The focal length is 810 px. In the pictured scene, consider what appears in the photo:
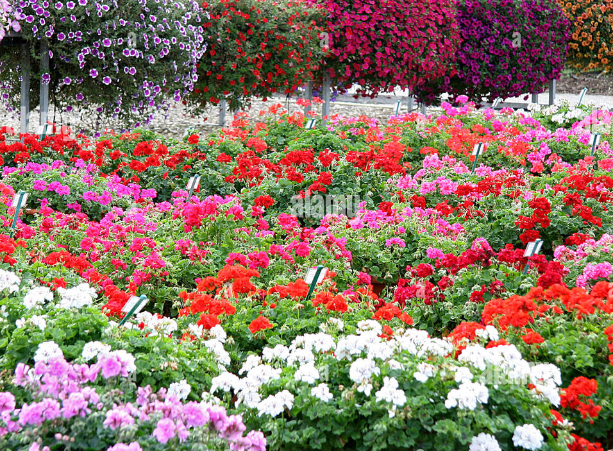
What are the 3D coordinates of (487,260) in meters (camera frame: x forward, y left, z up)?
(3.80, -0.85, -0.16)

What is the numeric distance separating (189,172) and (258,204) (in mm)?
1297

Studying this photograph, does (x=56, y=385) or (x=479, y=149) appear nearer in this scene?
(x=56, y=385)

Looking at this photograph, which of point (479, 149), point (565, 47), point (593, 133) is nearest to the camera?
point (479, 149)

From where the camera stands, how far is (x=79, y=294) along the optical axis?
9.20 feet

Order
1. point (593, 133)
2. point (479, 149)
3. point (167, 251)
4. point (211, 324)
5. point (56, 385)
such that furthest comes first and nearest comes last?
1. point (593, 133)
2. point (479, 149)
3. point (167, 251)
4. point (211, 324)
5. point (56, 385)

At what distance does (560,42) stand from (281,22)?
525 cm

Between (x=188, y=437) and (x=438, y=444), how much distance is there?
0.65m

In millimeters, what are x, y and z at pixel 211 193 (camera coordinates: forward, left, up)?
(5551, 649, 218)

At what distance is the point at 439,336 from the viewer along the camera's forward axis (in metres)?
3.54

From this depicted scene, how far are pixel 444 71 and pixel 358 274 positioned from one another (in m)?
7.48

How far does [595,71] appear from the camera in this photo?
734 inches

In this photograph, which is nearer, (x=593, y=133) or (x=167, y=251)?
(x=167, y=251)

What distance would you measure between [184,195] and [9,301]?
7.44 ft

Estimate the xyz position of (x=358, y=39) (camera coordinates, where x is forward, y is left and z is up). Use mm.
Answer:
(9663, -614, 2210)

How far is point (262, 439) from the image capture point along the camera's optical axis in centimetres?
212

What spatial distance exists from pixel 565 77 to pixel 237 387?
17333 millimetres

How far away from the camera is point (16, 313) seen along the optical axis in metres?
2.71

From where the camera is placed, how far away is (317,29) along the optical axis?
9.31 meters

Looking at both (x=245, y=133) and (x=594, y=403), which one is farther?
(x=245, y=133)

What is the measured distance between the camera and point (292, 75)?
30.4ft

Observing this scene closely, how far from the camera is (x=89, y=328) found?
8.51 feet

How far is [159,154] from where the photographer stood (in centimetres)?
593
